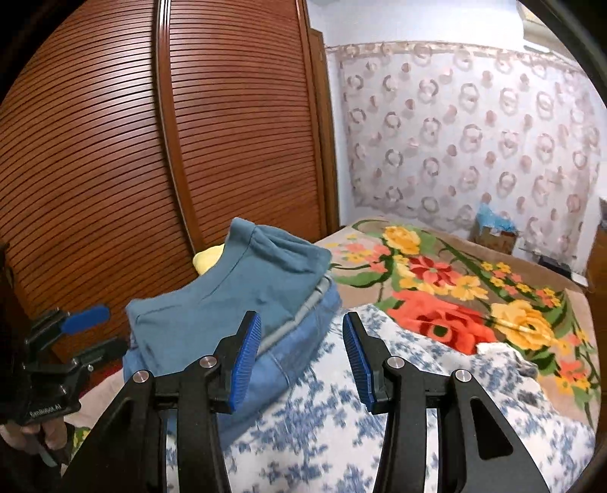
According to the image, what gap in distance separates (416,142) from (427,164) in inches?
6.69

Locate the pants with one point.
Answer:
[227,299]

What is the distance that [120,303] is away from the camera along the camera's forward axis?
661mm

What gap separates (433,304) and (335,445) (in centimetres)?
65.5

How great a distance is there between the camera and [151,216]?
0.689 meters

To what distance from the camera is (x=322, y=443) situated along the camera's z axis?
22.6 cm

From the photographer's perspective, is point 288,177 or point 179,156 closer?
point 179,156

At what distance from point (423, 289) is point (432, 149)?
110.9cm

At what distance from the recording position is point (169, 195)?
72.2 centimetres

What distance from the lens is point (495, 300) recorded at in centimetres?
69.2

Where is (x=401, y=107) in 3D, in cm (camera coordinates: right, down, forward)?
(70.8, -107.5, 131.9)

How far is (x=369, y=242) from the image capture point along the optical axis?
1.114 meters

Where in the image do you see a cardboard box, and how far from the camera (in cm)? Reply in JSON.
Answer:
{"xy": [493, 235], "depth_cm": 110.0}

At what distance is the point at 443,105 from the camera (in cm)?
111.1

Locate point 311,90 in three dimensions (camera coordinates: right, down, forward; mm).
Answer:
(61, -922, 1052)

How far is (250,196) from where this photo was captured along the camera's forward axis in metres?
0.986

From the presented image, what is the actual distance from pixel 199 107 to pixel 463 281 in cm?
119.9

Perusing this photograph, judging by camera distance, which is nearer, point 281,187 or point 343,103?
point 281,187

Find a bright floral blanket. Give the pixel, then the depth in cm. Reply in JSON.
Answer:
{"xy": [455, 296], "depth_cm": 75.1}

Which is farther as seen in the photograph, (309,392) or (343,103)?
(343,103)
